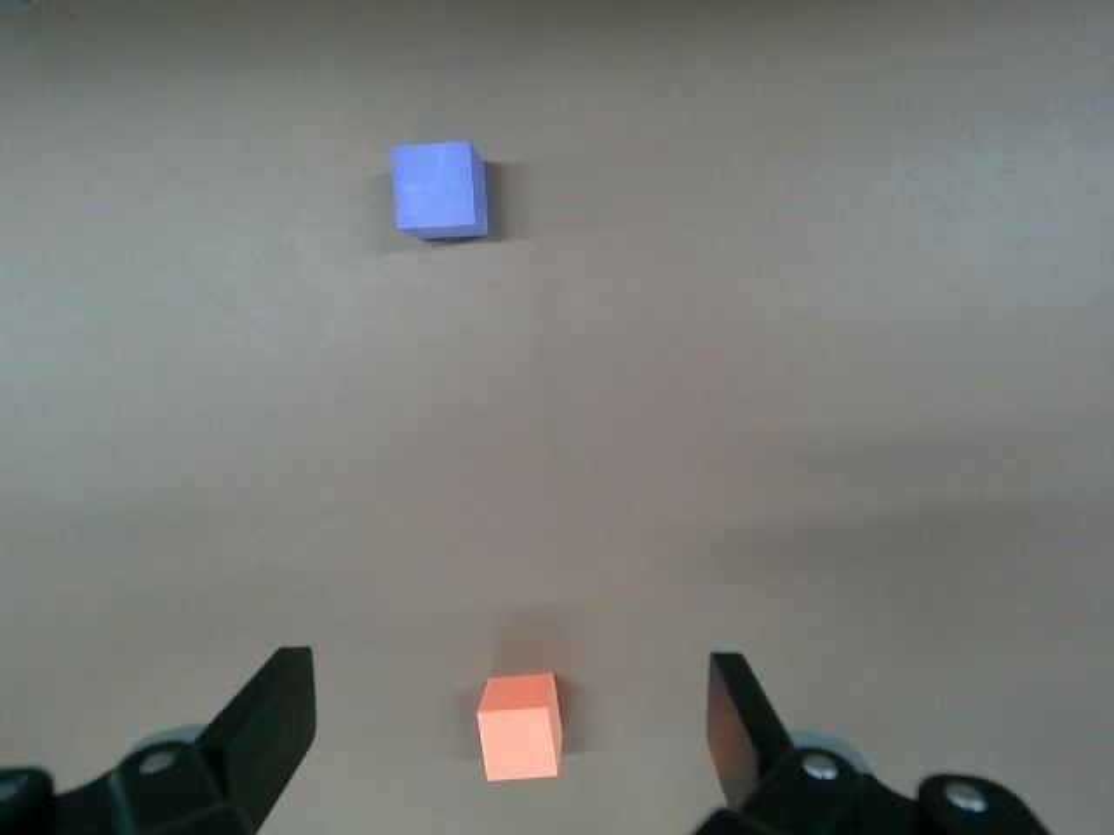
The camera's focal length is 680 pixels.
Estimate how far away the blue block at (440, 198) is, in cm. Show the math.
Actual size ≈ 6.7 cm
Endpoints: (436, 143), (443, 236)
Size in the image = √((443 - 436)² + (236 - 143)²) = 93 px
Depth = focal length · actual size / size in the image = 680 · 6.7 / 93 = 49.0 cm
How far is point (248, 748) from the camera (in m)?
0.117
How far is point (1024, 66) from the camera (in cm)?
51.5
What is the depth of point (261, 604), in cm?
61.5
